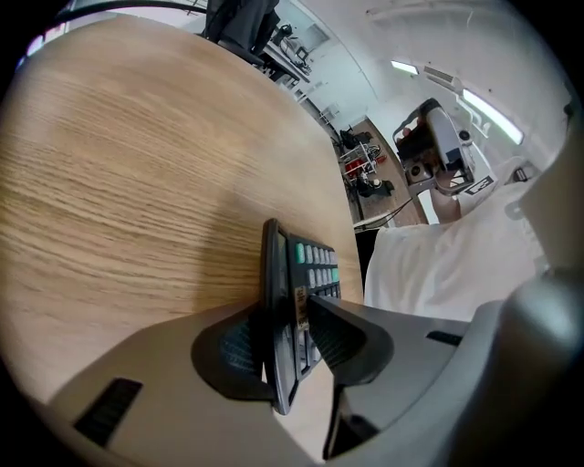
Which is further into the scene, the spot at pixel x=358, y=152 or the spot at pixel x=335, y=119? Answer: spot at pixel x=335, y=119
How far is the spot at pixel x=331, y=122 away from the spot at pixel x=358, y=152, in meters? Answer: 1.97
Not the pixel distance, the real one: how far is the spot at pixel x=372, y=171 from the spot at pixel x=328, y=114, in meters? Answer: 2.90
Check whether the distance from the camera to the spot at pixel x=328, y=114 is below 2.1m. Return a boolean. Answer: false
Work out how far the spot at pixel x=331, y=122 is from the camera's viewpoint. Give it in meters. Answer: 4.07
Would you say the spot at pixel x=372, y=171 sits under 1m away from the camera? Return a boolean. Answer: false
